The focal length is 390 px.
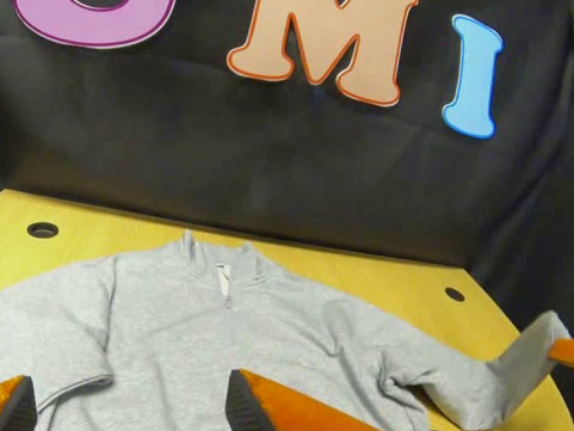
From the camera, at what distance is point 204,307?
487mm

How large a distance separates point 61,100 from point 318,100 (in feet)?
1.411

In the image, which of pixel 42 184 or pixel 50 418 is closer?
pixel 50 418

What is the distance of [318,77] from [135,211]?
426 mm

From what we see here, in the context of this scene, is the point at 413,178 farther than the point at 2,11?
Yes

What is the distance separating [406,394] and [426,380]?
31 mm

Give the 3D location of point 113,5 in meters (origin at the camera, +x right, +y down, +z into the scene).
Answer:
(-0.228, -0.370, 0.458)

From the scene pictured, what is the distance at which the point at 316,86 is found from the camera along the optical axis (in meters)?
0.611

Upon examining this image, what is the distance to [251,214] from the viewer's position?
0.697m

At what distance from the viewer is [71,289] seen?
40.6 cm

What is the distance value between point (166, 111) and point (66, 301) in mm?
370

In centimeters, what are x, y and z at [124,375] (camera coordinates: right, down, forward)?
(-14.9, 18.5, 32.7)

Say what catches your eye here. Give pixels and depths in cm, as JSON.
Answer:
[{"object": "grey zip-neck sweatshirt", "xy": [159, 375], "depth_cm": 34.9}]

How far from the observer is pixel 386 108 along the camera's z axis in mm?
656

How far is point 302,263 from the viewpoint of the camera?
689 mm

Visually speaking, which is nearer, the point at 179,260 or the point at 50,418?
the point at 50,418

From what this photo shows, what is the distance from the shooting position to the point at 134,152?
23.35 inches

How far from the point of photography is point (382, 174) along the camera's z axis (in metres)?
0.710
